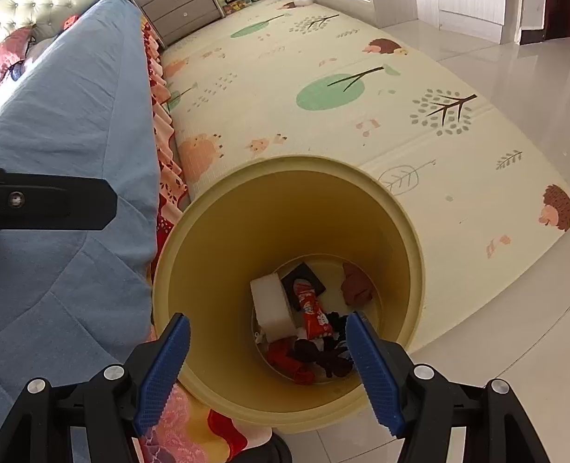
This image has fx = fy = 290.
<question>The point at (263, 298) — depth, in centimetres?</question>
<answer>45.2 cm</answer>
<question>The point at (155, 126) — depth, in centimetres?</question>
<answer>60.8 cm</answer>
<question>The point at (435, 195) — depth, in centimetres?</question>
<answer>54.4 cm</answer>
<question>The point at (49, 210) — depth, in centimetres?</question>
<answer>6.7 cm</answer>
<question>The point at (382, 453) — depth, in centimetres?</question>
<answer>37.4 cm</answer>
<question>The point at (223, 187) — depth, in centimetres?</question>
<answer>34.4 cm</answer>
